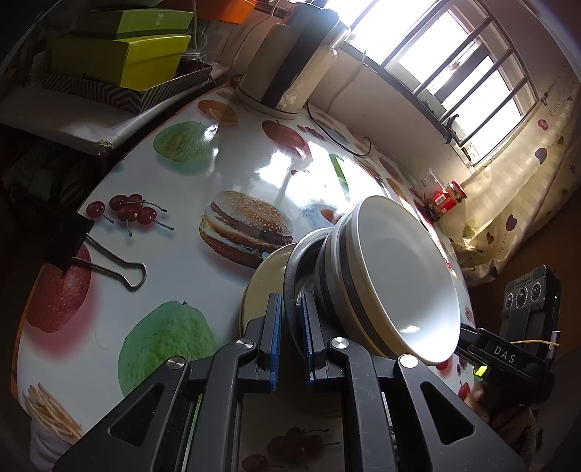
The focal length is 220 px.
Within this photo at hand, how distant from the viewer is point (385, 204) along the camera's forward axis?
14.6 cm

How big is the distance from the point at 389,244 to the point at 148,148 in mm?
258

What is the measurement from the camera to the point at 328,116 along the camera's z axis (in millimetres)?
565

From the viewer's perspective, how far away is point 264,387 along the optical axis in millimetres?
65

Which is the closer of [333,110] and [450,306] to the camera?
[450,306]

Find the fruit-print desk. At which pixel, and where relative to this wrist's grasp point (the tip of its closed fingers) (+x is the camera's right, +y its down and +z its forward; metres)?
(182,261), offset (-0.085, -0.020, 0.032)

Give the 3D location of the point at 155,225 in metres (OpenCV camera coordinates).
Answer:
(-0.113, -0.016, 0.165)

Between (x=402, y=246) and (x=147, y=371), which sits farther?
(x=402, y=246)

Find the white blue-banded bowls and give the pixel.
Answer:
(396, 280)

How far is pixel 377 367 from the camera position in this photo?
67mm

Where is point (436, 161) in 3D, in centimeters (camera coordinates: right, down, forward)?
(54.6, -30.5, 65.3)

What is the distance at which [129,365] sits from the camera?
103 millimetres

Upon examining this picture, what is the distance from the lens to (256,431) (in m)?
0.118

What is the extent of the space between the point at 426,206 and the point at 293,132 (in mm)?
444

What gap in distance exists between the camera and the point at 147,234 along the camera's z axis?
0.157m

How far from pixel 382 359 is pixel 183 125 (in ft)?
1.036

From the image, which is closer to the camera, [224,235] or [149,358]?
[149,358]

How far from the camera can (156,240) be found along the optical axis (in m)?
0.159

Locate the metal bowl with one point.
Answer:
(296, 276)

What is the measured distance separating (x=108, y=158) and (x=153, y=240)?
145 millimetres
